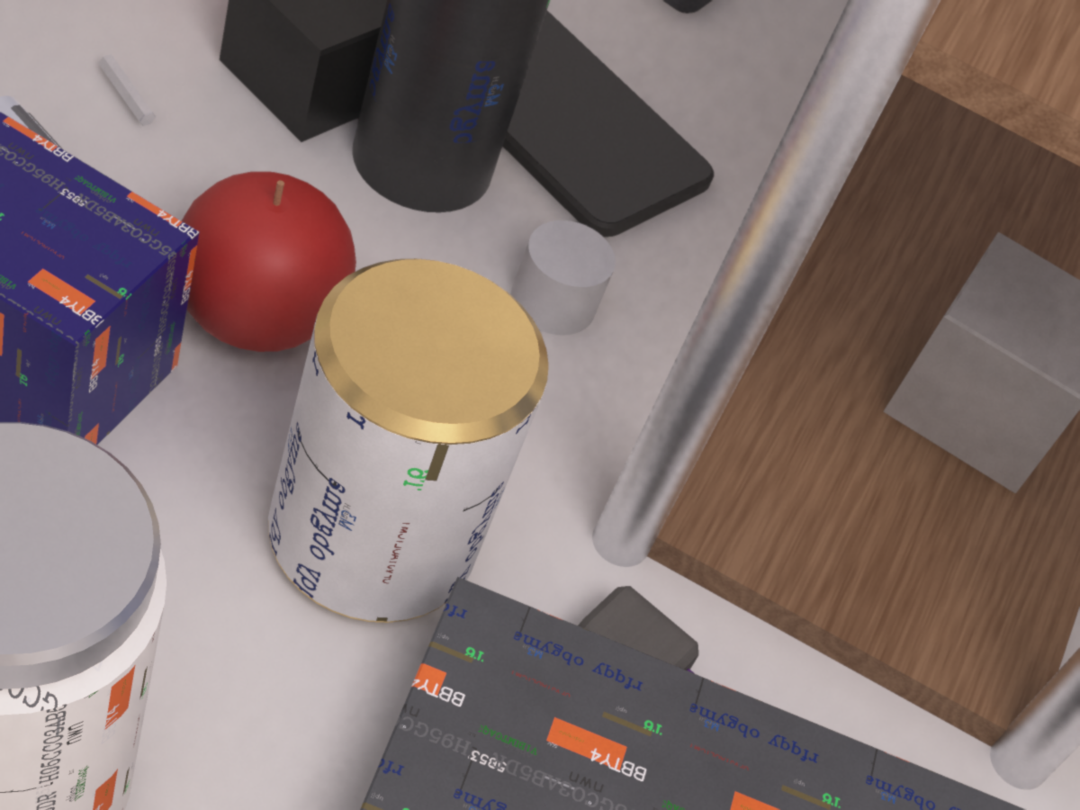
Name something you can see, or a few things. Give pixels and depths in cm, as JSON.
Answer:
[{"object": "can", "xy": [403, 436], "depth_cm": 55.2}]

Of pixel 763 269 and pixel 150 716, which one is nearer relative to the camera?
pixel 763 269

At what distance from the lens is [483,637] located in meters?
0.592

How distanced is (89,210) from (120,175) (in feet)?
0.386

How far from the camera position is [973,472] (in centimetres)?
73.2

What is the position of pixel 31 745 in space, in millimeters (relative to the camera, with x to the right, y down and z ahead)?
(-128, 86, 469)

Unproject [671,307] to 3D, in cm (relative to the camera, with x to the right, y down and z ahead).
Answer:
(5.4, -4.0, 76.4)

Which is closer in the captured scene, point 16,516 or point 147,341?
point 16,516

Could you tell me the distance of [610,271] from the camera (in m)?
0.726

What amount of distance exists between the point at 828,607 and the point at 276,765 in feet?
0.684

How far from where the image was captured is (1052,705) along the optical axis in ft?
2.057

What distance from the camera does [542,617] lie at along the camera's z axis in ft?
1.975

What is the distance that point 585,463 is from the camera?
2.300ft

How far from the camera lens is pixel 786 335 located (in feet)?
2.471

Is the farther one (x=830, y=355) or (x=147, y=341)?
(x=830, y=355)

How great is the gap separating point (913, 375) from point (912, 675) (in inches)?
4.83

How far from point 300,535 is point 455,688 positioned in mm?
77

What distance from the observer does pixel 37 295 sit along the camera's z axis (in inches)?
23.27
